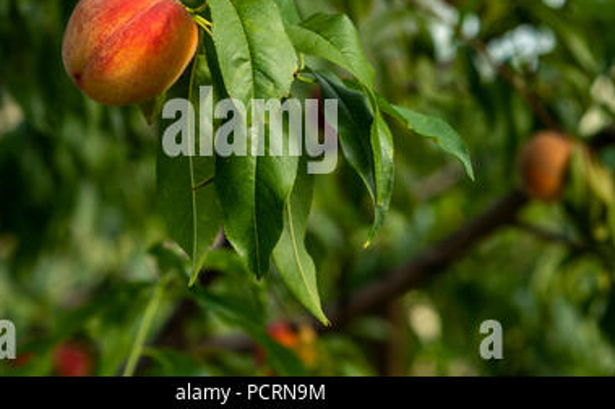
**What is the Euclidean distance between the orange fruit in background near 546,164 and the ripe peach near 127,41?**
It's about 0.672 m.

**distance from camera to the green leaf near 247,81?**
0.568 m, roughly.

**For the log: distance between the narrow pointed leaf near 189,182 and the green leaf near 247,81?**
I get 0.088 m.

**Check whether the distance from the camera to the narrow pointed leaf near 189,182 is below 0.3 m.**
No.

